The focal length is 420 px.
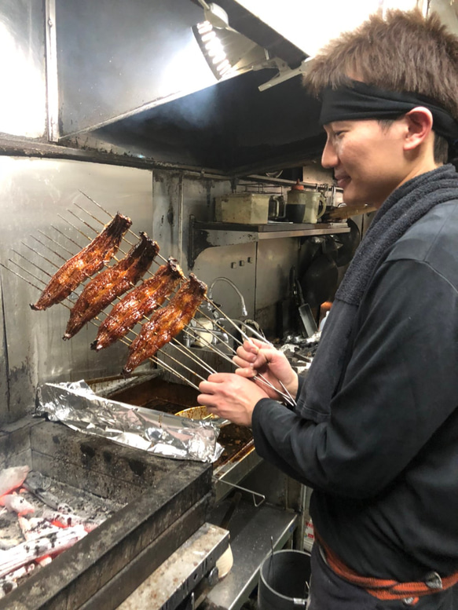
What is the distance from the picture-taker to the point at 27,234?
2400 mm

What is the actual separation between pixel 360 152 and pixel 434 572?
1.25m

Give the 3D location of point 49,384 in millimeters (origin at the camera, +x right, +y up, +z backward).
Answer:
(-1028, -455, -2395)

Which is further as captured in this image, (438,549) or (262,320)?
(262,320)

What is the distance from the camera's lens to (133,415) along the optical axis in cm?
218

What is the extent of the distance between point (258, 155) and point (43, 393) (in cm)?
266

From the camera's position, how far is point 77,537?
1854 mm

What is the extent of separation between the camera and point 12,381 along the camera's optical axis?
2.38m

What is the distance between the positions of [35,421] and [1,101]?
5.62 feet

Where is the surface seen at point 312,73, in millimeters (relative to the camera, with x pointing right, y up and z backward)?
(281, 783, -1409)

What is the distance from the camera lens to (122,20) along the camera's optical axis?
8.38ft

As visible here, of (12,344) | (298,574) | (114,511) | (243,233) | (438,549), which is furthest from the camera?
(243,233)

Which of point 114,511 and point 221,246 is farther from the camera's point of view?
point 221,246

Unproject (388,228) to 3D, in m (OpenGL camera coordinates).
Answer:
(0.46, 0.22, -1.22)

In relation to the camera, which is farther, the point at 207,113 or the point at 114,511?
the point at 207,113

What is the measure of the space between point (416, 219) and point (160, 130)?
2.49 meters

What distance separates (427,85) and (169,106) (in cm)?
209

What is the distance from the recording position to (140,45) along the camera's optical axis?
265cm

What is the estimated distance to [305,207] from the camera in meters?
4.71

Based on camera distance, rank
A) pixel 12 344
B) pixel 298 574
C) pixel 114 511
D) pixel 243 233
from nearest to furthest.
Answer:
pixel 114 511 < pixel 12 344 < pixel 298 574 < pixel 243 233

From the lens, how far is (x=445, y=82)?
3.82 ft

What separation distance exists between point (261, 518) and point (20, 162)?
9.72 ft

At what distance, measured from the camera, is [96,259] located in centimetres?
217
